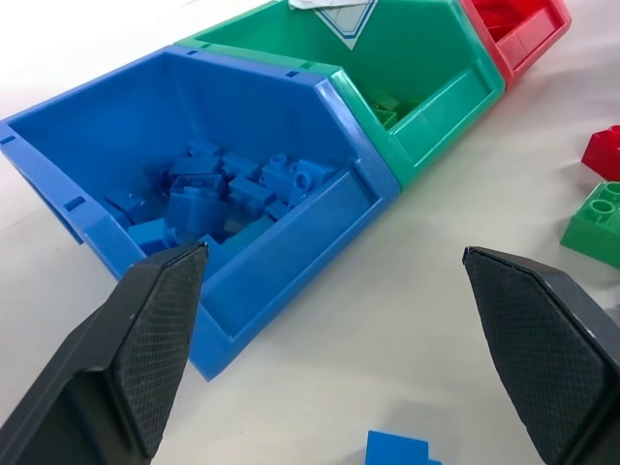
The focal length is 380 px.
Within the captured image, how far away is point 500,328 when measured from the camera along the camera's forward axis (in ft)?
0.280

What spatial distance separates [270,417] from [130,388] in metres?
0.100

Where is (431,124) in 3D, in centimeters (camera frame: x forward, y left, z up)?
(20.9, -6.7, 6.0)

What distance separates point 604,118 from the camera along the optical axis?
0.252m

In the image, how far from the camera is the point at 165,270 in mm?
76

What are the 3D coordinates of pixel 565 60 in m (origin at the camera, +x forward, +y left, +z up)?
(0.319, -0.216, 0.147)

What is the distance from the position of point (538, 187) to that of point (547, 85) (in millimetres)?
130

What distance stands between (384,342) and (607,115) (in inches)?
8.99

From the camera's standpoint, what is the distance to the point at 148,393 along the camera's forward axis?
66 mm

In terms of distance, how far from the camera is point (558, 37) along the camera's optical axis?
0.296 m

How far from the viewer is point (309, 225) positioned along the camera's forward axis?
0.530 ft

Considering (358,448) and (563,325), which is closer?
(563,325)

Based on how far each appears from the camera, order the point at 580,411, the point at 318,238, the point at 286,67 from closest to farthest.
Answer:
1. the point at 580,411
2. the point at 318,238
3. the point at 286,67

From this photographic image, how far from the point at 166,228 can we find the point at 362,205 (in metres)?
0.095

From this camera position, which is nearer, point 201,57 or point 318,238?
point 318,238

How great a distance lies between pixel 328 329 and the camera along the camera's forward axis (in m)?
0.173

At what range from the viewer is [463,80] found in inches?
9.03

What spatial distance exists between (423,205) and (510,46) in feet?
0.455

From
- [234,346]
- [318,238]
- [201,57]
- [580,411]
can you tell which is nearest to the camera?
[580,411]

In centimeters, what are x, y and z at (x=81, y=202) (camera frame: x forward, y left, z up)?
(14.7, 8.8, 1.2)

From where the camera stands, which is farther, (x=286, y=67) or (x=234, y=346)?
(x=286, y=67)

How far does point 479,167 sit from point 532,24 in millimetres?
137

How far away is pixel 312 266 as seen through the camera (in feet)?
0.517
